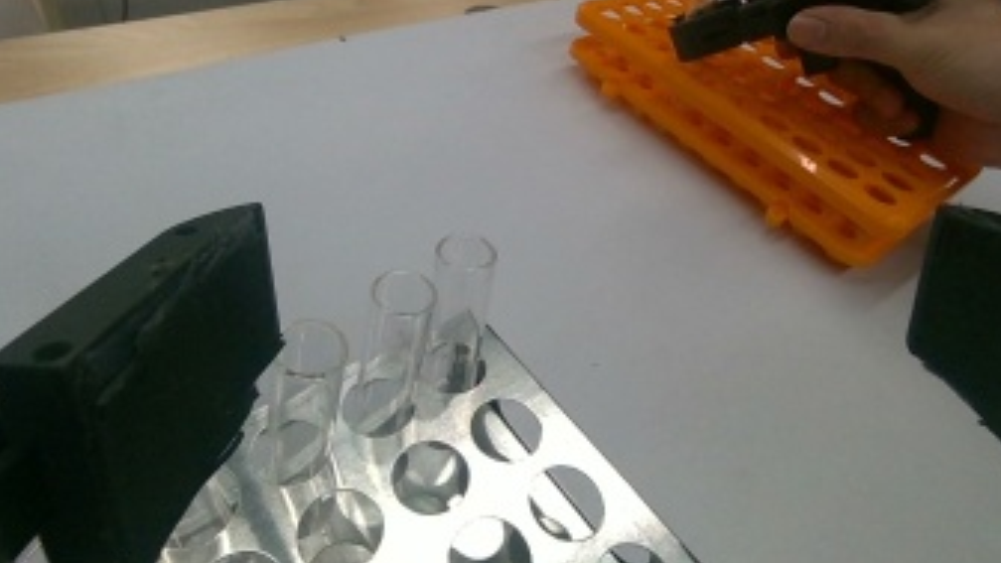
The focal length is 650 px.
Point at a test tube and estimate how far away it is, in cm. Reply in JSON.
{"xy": [293, 442], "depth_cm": 14.9}
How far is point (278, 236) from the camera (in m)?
0.299
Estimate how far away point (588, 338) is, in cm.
29.0
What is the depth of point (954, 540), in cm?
25.0
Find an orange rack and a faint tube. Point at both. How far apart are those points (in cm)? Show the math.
Orange rack: at (850, 186), depth ≈ 33.2 cm
Faint tube: at (466, 251), depth ≈ 15.9 cm
Gap across the image ≈ 18.4 cm
Depth gap = 33.2 - 15.9 = 17.3 cm
Total distance = √(gap across the image² + depth gap²) = √(18.4² + 17.3²) = 25.3 cm
